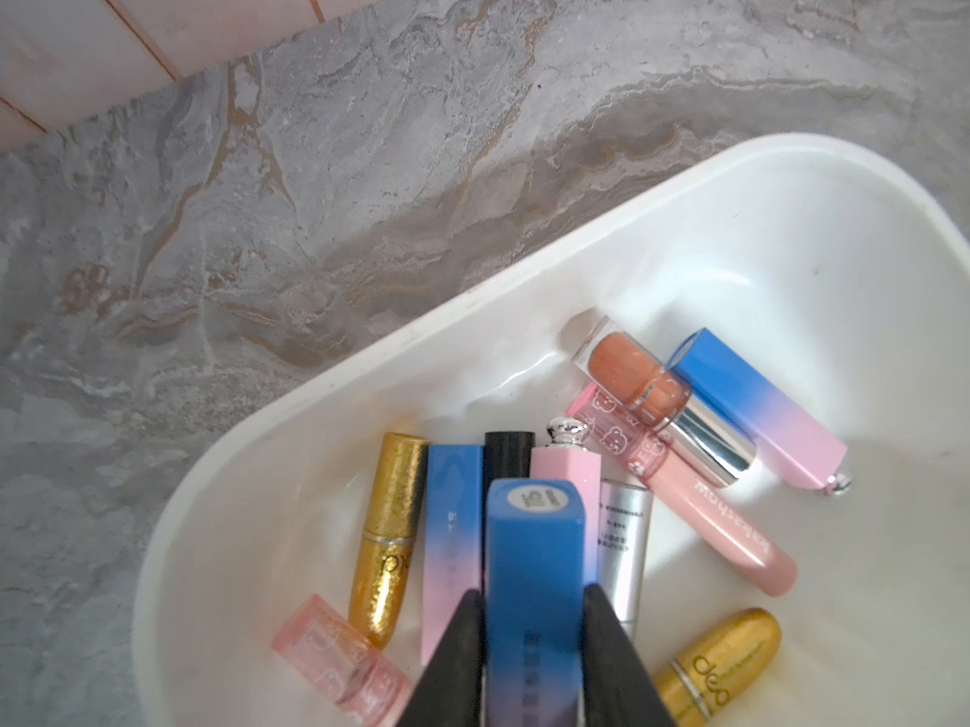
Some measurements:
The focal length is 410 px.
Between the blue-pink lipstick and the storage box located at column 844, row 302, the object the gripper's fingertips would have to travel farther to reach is the storage box.
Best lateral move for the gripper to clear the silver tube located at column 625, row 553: left.
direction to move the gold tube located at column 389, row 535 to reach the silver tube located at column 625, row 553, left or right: right
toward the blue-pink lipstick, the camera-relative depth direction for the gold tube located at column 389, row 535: closer
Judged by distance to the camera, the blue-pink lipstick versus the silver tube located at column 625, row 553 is closer.
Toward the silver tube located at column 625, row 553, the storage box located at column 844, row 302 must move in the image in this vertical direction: down.
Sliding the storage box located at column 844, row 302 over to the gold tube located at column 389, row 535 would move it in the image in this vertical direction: down.
